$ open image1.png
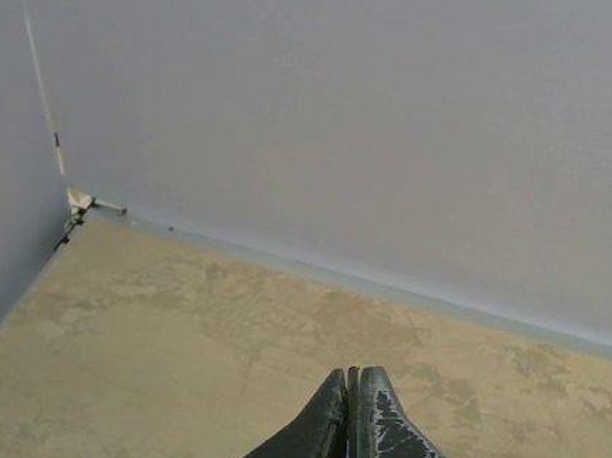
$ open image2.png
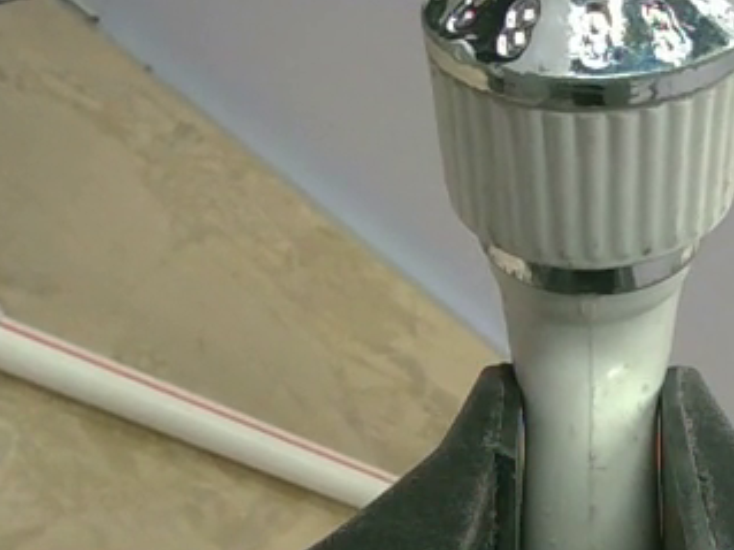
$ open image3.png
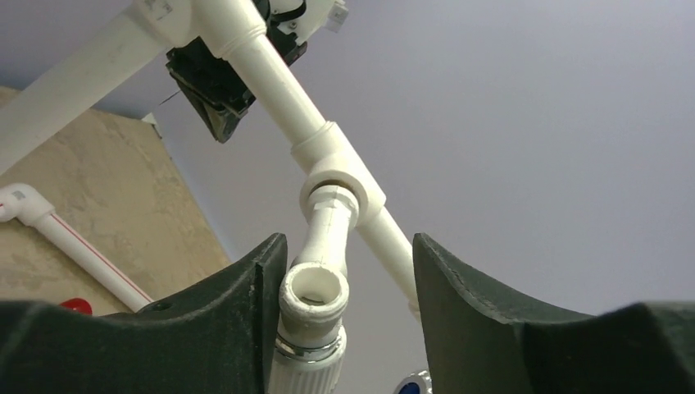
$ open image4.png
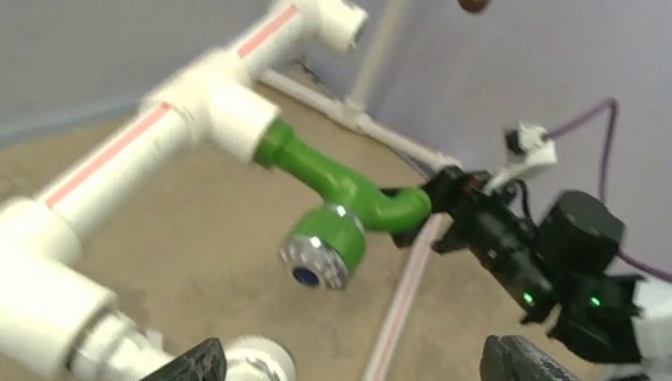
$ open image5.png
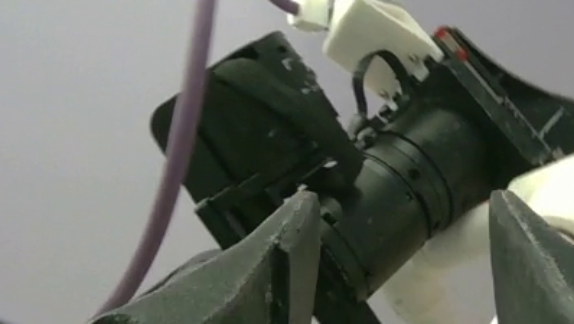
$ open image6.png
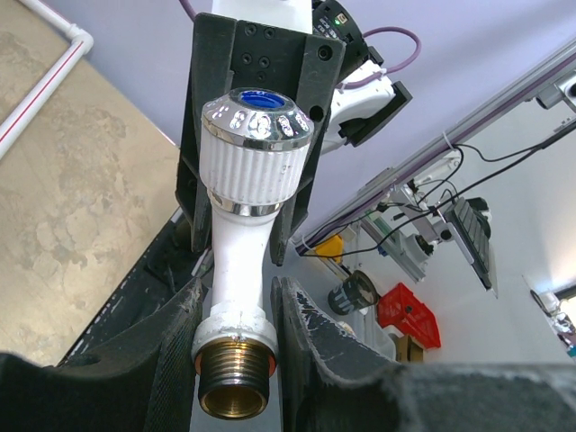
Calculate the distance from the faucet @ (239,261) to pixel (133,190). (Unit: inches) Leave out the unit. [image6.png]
23.1
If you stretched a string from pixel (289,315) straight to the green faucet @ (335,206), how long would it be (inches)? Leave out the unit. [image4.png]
17.1
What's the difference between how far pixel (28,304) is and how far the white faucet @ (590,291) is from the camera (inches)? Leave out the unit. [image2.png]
19.2
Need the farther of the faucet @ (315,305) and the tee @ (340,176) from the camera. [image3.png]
tee
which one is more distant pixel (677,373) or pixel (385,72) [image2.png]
pixel (385,72)
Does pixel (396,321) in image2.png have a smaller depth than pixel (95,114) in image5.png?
No.
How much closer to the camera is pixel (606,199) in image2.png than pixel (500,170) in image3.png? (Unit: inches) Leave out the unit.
21.2
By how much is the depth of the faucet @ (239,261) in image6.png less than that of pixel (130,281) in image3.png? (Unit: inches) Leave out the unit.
13.9
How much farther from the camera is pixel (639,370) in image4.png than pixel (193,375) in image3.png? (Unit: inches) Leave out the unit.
19.8
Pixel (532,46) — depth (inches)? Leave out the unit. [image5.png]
30.0
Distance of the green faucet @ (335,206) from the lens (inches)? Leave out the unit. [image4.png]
12.4
